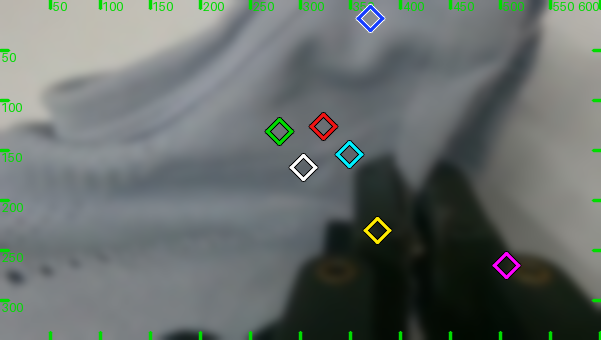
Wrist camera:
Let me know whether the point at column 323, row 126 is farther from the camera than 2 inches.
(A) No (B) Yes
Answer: (B) Yes
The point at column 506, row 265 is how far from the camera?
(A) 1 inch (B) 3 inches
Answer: (B) 3 inches
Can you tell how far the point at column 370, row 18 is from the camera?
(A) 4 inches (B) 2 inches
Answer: (A) 4 inches
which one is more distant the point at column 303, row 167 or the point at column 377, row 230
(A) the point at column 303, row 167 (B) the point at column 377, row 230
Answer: (A) the point at column 303, row 167
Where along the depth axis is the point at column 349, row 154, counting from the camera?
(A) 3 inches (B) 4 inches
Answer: (B) 4 inches
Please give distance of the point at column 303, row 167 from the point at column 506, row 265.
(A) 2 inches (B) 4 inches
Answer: (A) 2 inches
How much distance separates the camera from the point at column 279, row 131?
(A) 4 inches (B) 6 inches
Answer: (A) 4 inches
